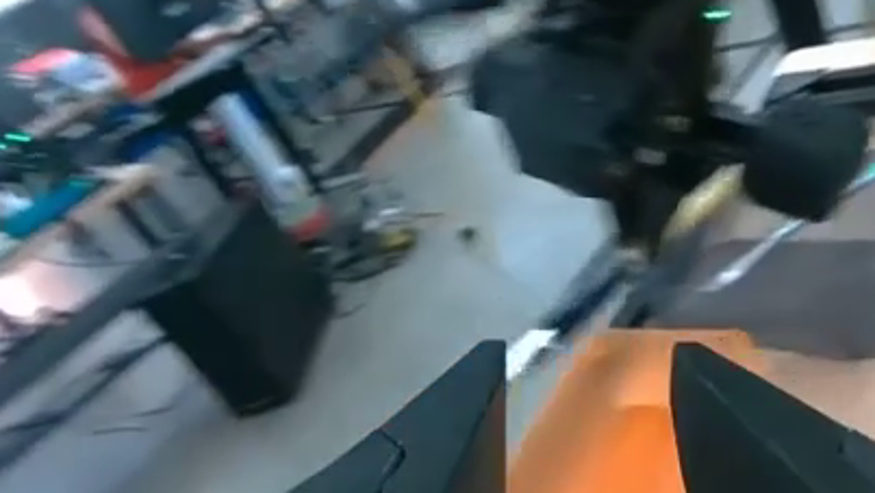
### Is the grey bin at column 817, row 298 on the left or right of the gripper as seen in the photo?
Looks like right.

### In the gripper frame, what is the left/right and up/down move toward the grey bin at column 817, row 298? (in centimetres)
It's 17.6 centimetres right and 13.0 centimetres down in the gripper's frame.

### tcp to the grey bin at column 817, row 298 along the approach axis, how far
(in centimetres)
It's 32.0 centimetres.

